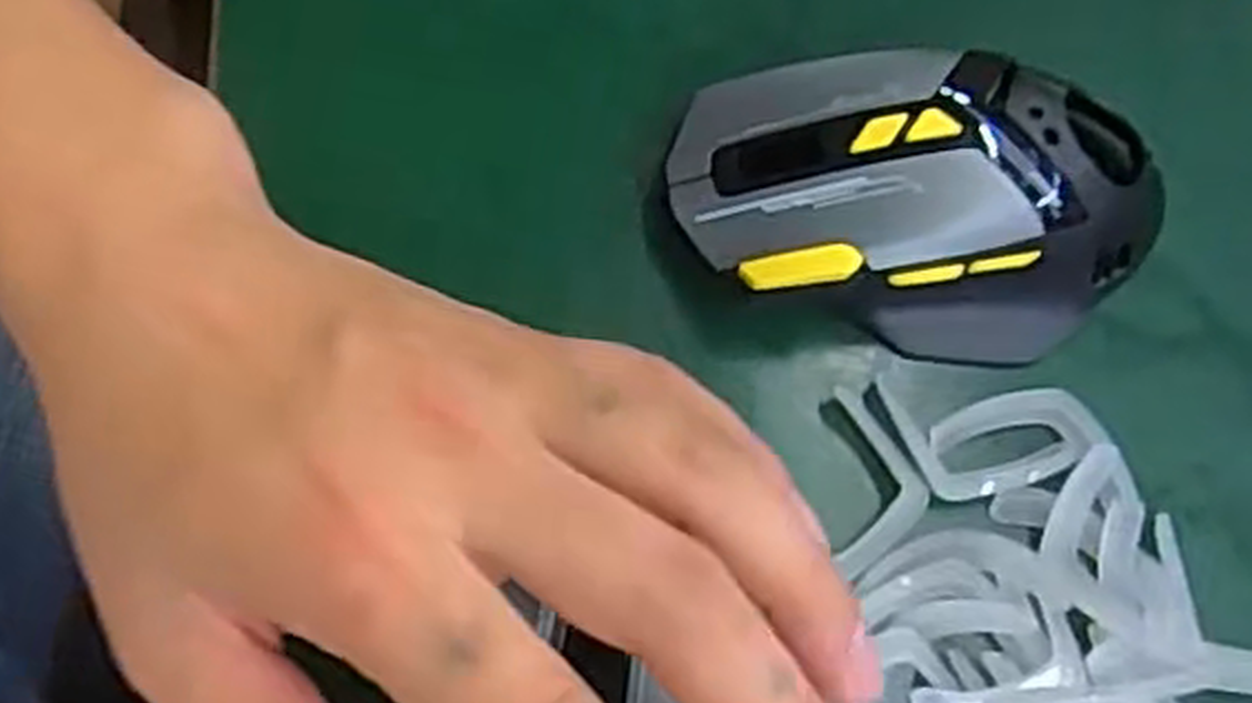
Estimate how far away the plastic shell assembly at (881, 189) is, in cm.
30.3
